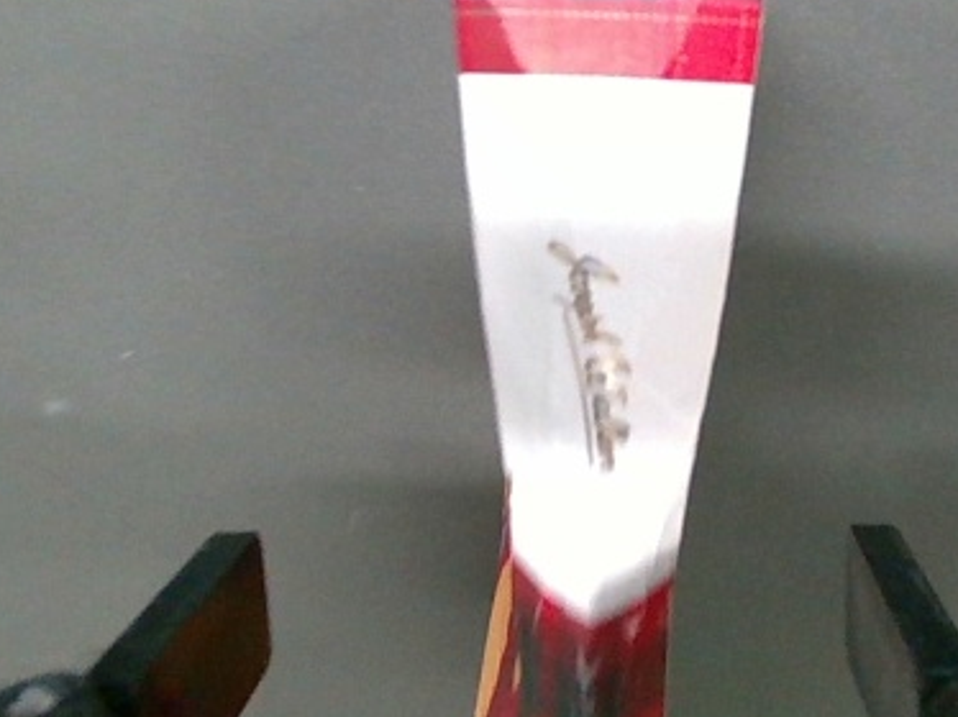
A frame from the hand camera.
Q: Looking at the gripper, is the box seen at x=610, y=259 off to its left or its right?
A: Right, judging by the image.
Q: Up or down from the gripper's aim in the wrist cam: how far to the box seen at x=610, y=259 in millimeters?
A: 52 millimetres up in the wrist view.
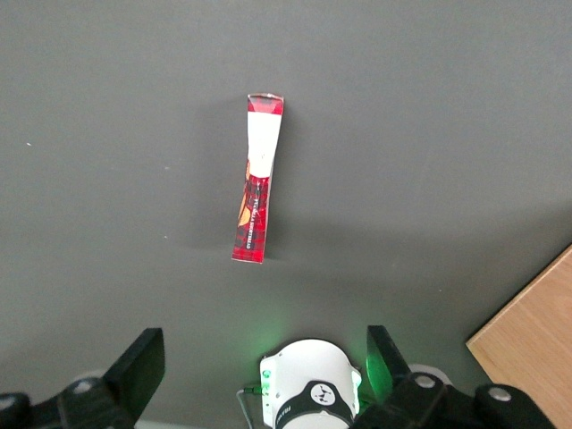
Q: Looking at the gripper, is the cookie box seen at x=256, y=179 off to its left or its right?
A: Left, judging by the image.
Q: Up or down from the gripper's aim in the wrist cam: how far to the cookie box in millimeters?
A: 57 millimetres up in the wrist view.
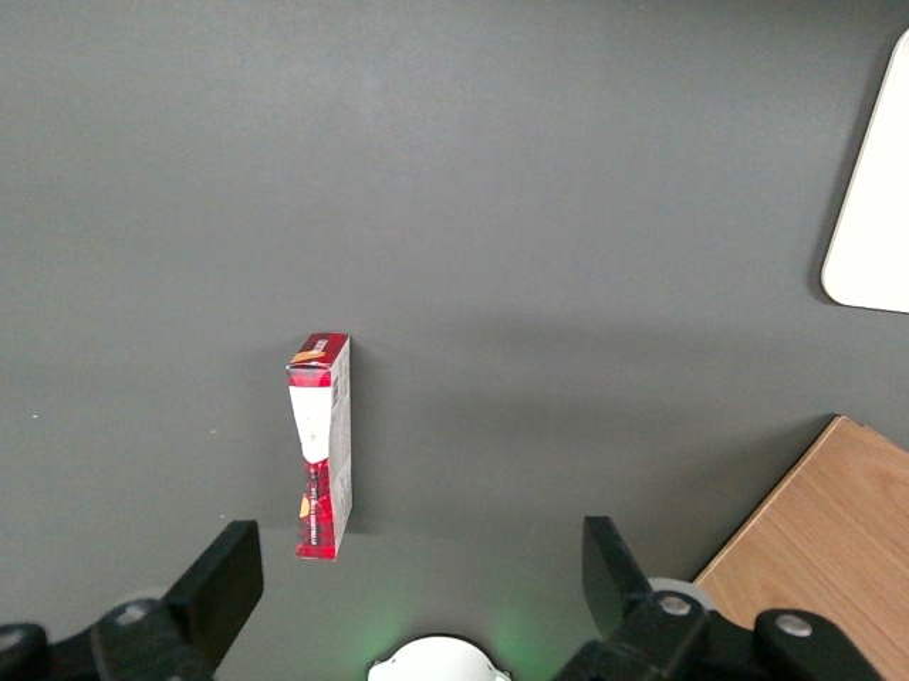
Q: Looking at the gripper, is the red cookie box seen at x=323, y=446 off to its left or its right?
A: Left, judging by the image.
